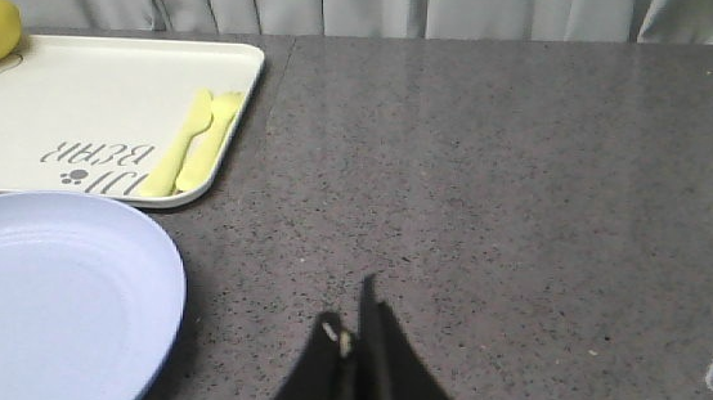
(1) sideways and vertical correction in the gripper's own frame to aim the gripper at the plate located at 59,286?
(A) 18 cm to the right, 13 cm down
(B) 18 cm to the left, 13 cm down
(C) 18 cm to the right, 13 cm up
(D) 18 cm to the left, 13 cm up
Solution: B
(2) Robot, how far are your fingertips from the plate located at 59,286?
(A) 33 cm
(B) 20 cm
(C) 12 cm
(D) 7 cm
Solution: A
